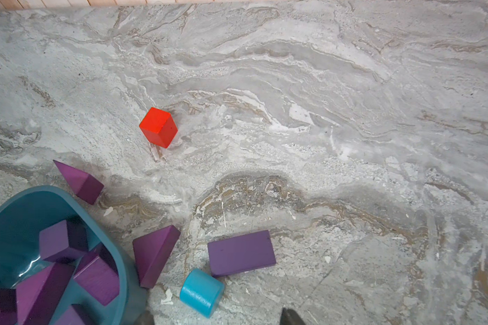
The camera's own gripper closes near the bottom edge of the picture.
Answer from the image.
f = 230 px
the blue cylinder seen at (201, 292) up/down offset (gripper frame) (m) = 0.07 down
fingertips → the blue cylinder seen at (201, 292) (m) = 0.11
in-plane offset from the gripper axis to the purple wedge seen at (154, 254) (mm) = 62 left and 58 down
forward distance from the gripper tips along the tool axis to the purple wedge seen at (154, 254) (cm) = 11
